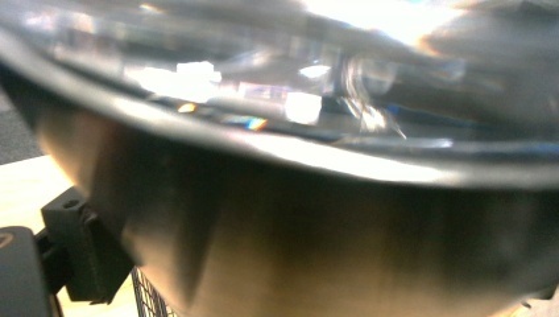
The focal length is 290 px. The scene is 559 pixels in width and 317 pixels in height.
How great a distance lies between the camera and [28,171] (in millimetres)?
326

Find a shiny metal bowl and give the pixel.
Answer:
[315,218]
